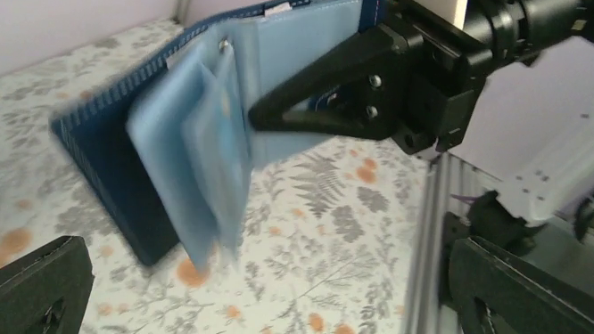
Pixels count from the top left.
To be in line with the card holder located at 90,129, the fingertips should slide 7 centimetres left.
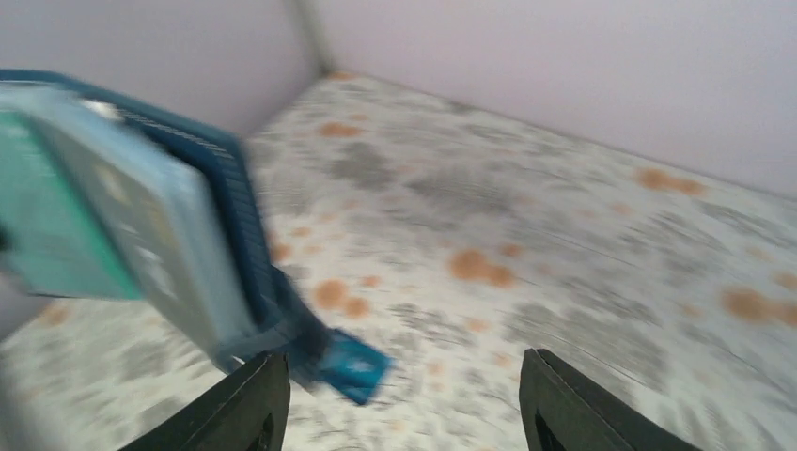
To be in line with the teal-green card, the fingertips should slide 14 centimetres left.
